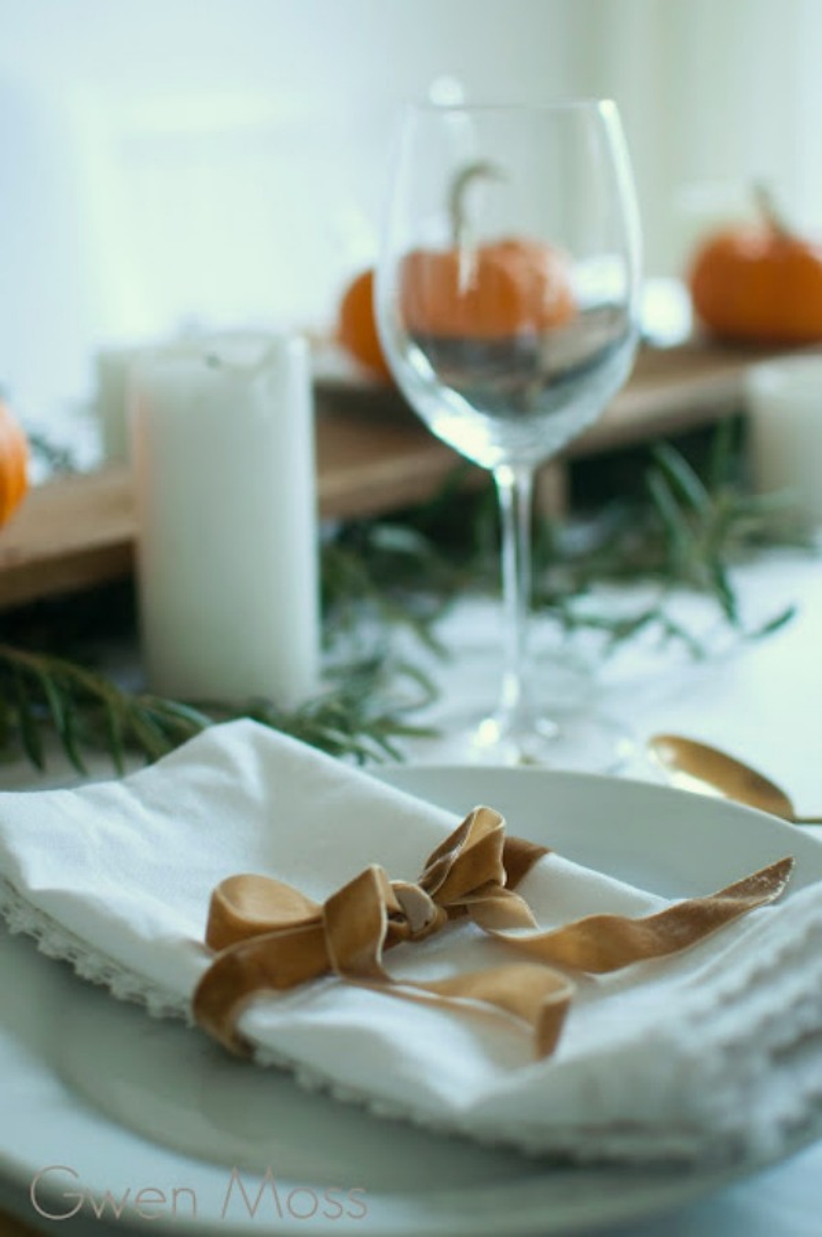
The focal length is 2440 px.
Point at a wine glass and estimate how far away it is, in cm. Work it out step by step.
Location: (514, 336)
Endpoints: (503, 110), (536, 759)
Size in pixels = √((536 - 503)² + (759 - 110)²) = 650 px
Physical size ≈ 23.7 cm
Depth = focal length × physical size / size in pixels = 2440 × 23.7 / 650 = 89.0 cm
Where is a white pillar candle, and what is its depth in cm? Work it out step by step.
Location: (226, 518)
Endpoints: (220, 337), (234, 700)
Size in pixels = √((234 - 220)² + (700 - 337)²) = 363 px
Physical size ≈ 13.9 cm
Depth = focal length × physical size / size in pixels = 2440 × 13.9 / 363 = 93.4 cm
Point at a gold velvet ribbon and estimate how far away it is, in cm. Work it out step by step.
Location: (417, 910)
Endpoints: (215, 947), (784, 885)
Size in pixels = √((784 - 215)² + (947 - 885)²) = 572 px
Physical size ≈ 15.2 cm
Depth = focal length × physical size / size in pixels = 2440 × 15.2 / 572 = 64.8 cm
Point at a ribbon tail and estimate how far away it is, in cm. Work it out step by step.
Location: (650, 931)
Endpoints: (491, 933), (782, 889)
Size in pixels = √((782 - 491)² + (933 - 889)²) = 294 px
Physical size ≈ 7.9 cm
Depth = focal length × physical size / size in pixels = 2440 × 7.9 / 294 = 65.6 cm
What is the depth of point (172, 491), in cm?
92.3
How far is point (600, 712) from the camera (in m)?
0.929
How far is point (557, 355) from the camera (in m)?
0.903
